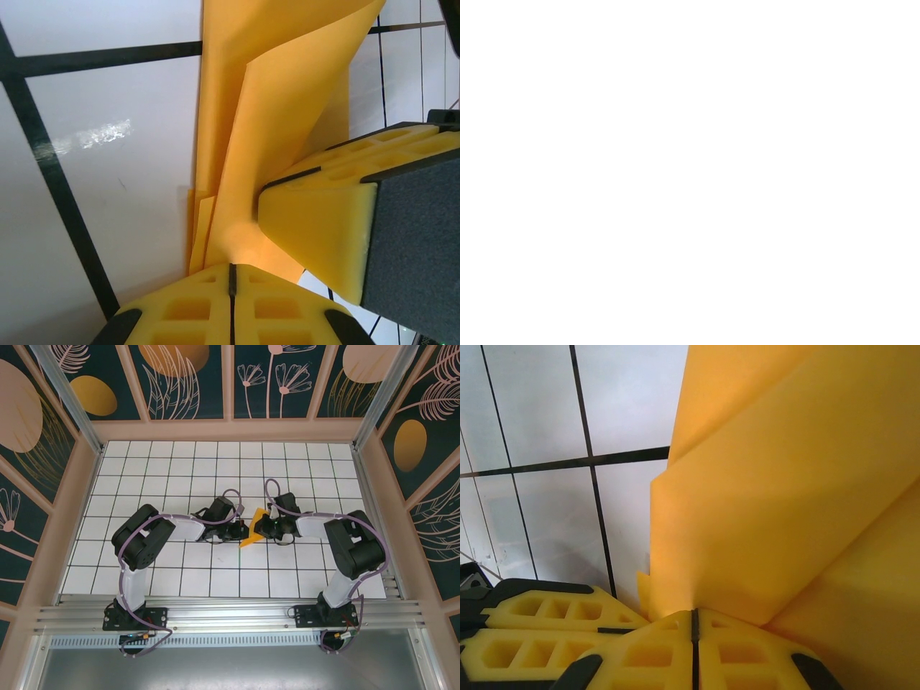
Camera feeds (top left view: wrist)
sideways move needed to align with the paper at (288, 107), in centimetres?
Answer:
Estimate: 1.9 cm right.
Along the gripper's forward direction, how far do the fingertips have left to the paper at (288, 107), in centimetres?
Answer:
About 3.1 cm.
